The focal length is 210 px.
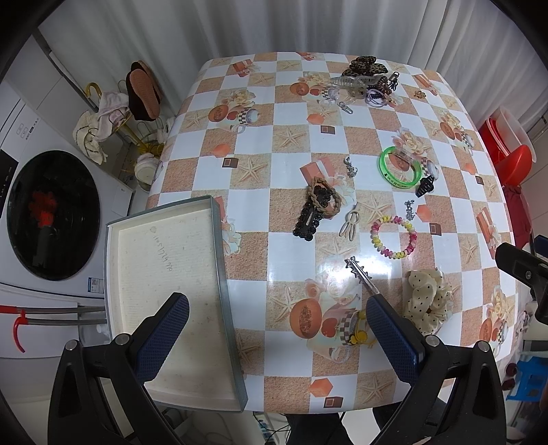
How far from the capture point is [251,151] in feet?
1.074

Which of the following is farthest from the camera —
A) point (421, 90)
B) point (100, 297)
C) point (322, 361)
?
point (100, 297)

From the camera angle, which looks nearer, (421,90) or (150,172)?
(421,90)

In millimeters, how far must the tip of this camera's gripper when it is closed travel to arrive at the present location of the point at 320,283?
149

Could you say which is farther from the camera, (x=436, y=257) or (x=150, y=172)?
(x=150, y=172)

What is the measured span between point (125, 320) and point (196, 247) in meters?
0.184

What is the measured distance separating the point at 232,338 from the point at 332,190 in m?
0.245

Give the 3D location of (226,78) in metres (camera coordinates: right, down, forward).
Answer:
(-0.119, -0.371, 0.396)

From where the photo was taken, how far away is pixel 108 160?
2.966ft

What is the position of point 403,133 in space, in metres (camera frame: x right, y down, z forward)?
(0.246, -0.194, 0.320)

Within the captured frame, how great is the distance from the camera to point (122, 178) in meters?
1.028

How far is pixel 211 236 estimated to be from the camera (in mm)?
287

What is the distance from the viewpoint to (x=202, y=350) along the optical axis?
24.5 cm

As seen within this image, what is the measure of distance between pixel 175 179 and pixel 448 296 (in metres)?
0.458

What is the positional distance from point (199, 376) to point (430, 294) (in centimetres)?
32.6

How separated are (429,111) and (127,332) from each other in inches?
29.81

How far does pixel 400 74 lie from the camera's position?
375 mm

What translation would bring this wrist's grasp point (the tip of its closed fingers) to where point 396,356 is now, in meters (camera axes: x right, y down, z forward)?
(0.053, 0.019, -0.060)

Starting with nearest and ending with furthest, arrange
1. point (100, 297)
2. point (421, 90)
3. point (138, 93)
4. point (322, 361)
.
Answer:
1. point (322, 361)
2. point (421, 90)
3. point (138, 93)
4. point (100, 297)

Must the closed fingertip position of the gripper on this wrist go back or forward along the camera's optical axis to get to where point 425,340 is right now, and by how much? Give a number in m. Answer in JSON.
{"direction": "back", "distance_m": 0.068}

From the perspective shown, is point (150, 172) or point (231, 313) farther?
point (150, 172)

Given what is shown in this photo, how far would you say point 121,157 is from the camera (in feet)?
3.396

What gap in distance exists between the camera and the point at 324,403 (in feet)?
0.706

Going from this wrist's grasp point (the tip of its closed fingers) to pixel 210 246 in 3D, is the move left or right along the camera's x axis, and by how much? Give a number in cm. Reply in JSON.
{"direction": "left", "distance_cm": 9.1}

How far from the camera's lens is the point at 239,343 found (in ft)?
0.823

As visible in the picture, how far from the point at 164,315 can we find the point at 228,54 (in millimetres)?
836

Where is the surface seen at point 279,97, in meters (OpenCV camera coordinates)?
(0.007, -0.276, 0.363)
